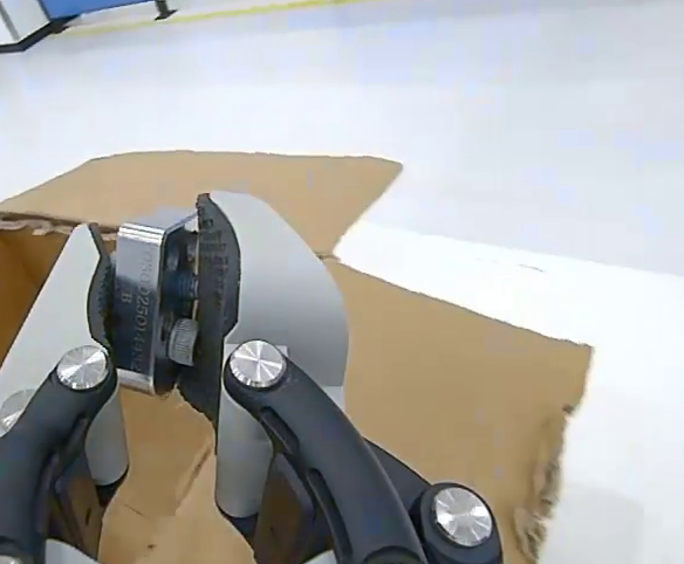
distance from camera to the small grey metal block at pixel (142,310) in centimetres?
10.8 cm
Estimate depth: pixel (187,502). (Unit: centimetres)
38.6 cm
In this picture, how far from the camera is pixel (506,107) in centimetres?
186.4 cm
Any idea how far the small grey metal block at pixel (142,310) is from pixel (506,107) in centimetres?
192.4 cm
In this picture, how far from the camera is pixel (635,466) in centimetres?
35.3 cm
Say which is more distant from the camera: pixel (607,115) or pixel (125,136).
pixel (125,136)
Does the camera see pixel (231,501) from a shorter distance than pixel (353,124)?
yes
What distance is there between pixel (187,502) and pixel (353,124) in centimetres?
177.9 cm
